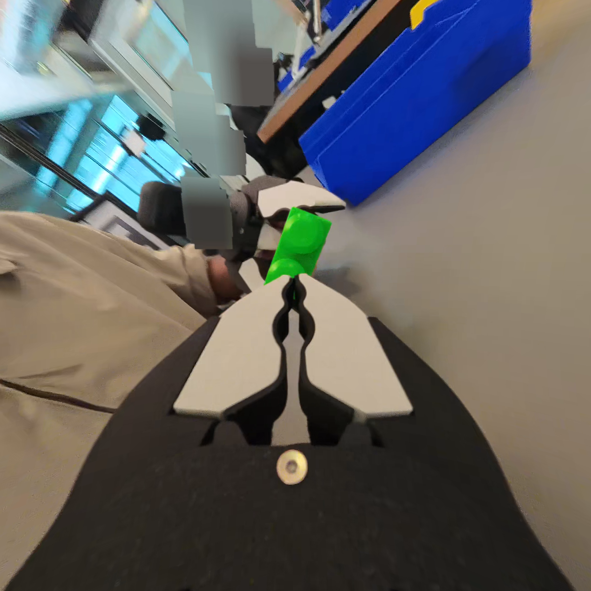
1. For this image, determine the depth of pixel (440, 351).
Approximately 18.9 cm.
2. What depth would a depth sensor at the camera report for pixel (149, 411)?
Approximately 6.3 cm.
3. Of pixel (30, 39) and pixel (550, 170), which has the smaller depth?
Pixel (550, 170), I think.
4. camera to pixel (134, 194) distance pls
451.5 cm.
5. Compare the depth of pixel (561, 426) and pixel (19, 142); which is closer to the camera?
Pixel (561, 426) is closer.
